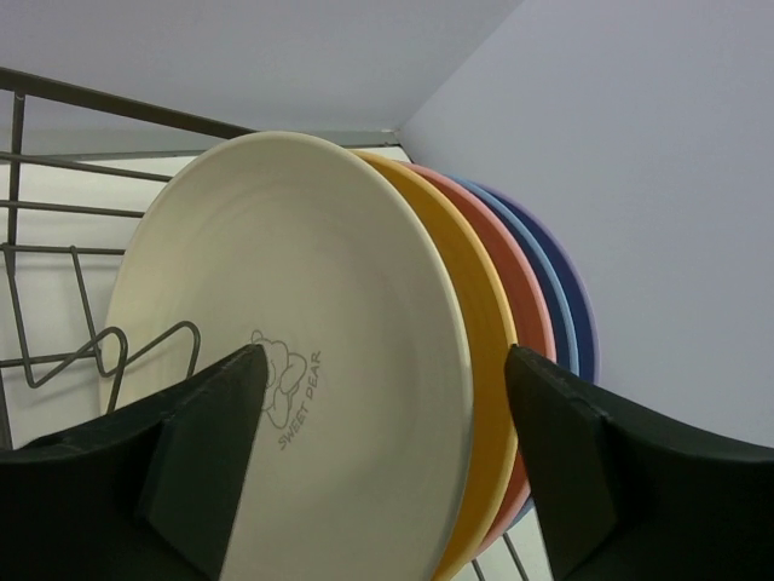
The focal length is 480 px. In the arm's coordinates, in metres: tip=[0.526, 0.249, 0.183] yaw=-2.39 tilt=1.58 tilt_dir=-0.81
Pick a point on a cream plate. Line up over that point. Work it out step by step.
Cream plate: pixel (302, 362)
Where the gripper would land: (305, 408)
Offset right in the image ≈ -0.005 m
Offset up in the image ≈ 0.017 m
Image right, in the arm's axes = (cos(yaw), sin(yaw)) = (cos(-2.39), sin(-2.39)) = (-0.731, -0.683)
Image up, in the arm's axes = (-sin(yaw), cos(yaw)) = (0.683, -0.731)
Move = offset right × image right + offset up × image up = -0.005 × (-0.731, -0.683) + 0.017 × (0.683, -0.731) = (0.015, -0.009) m
New position = tip + move = (0.526, 0.249) + (0.015, -0.009) = (0.541, 0.240) m
Distance to move = √(0.015² + (-0.009)²) = 0.017 m
Already lined up (within 0.02 m)? 0.017 < 0.02, so yes
